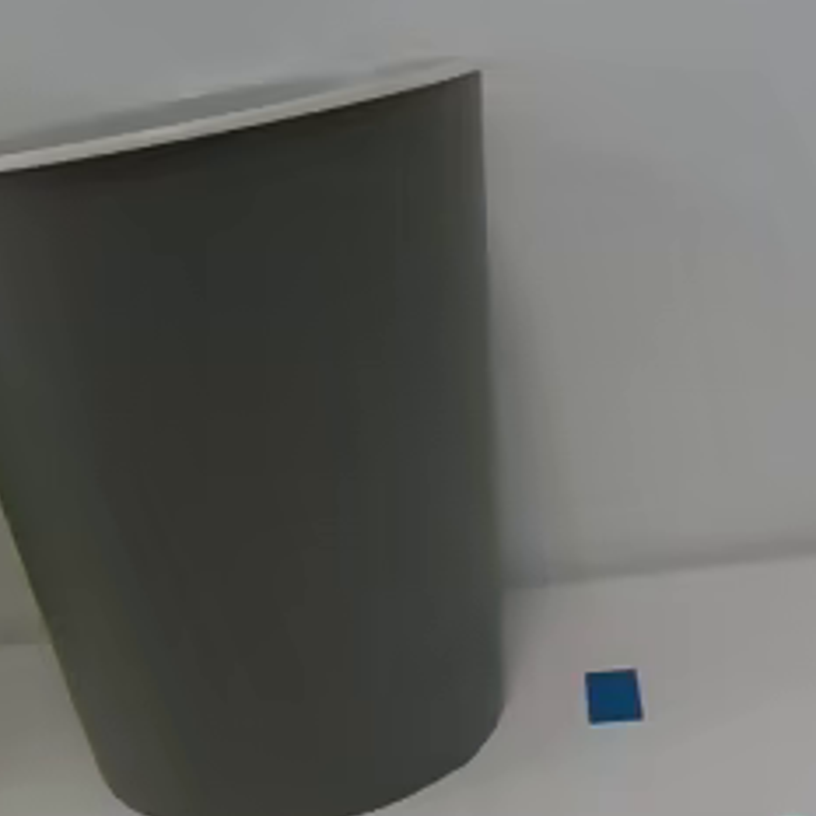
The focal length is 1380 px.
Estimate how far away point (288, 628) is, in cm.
43.2
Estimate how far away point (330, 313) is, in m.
0.398
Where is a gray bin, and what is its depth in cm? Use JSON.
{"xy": [236, 432], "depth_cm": 40.5}
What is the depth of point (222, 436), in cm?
40.5
